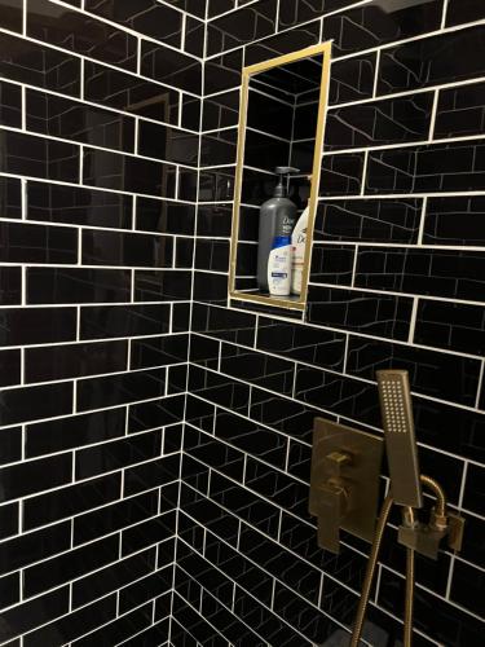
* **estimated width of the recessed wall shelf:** 160mm.
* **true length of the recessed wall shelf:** 496mm.
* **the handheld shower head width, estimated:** 38mm.
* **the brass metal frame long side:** 447mm.
